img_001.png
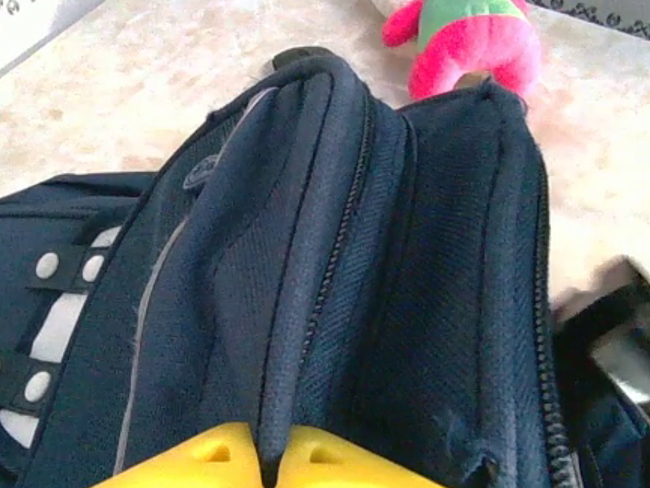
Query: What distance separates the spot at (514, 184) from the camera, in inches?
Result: 4.1 inches
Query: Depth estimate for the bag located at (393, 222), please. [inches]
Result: 4.4 inches
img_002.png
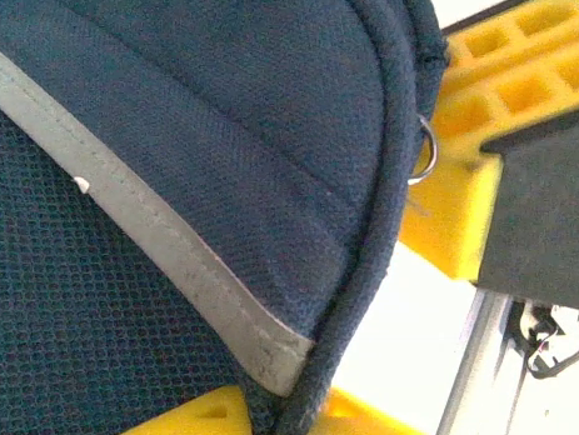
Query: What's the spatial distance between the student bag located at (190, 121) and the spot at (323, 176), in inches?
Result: 1.3 inches
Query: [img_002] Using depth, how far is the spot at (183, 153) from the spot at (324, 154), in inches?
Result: 1.2 inches
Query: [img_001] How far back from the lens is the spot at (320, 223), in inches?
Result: 3.8 inches
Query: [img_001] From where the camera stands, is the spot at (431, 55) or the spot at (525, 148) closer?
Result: the spot at (525, 148)
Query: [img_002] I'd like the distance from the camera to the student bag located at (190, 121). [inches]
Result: 3.8 inches
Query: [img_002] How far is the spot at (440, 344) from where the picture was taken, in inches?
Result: 13.1 inches
